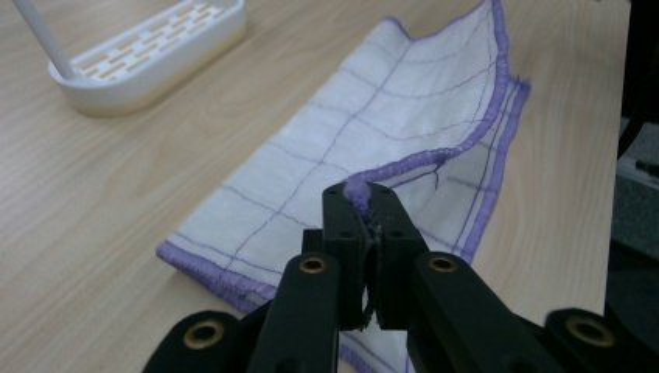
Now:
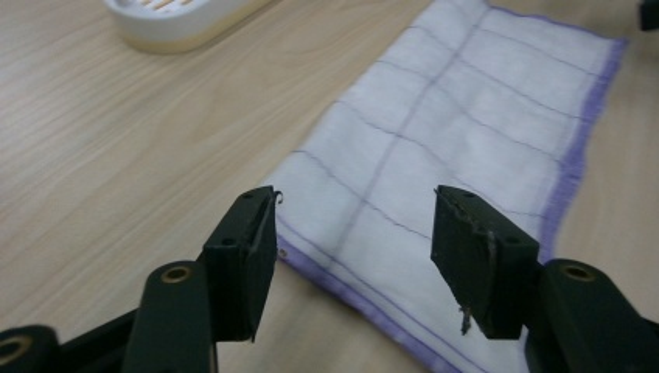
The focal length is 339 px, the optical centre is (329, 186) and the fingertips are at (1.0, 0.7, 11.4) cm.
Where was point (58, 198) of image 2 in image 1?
[2, 263]
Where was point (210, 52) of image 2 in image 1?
[156, 110]
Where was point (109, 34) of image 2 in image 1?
[59, 103]
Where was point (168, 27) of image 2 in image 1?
[112, 93]
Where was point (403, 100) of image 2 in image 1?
[326, 133]
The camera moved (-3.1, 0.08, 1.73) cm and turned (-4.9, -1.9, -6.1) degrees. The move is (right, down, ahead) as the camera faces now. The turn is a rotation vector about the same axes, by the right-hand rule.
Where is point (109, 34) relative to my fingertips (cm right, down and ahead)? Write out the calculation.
Match in image 1: (59, 103)
Lens distortion: small
Corrected for the turn = (59, 103) rotated by (4.9, 1.9, 6.1) degrees = (81, 46)
Disparity in x = 81 − 109 = -28 px
Pixels from centre = 81 − 329 = -248 px
Depth = (focal length × move right − pixels from centre × move ahead) / disparity = (339 × (-3.1) − (-248) × 1.73) / (-28) = (-1050.9 − (-429.04)) / (-28) = -621.86 / (-28) = 22.2 cm
Right of the camera ≈ -14.6 cm
Down from the camera ≈ -10.1 cm
From the fingertips = (right, down, depth) − fingertips = (-14.6, -10.1, 22.2) − (1.0, 0.7, 11.4) = (-15.6, -10.8, 10.8) cm
Would closing now pinch that exact spot? no
